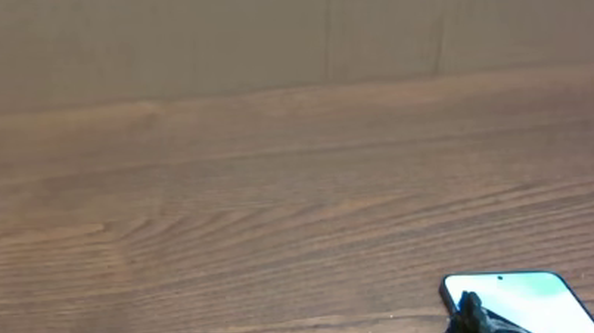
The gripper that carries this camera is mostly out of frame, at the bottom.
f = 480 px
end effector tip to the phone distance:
27.3 centimetres.
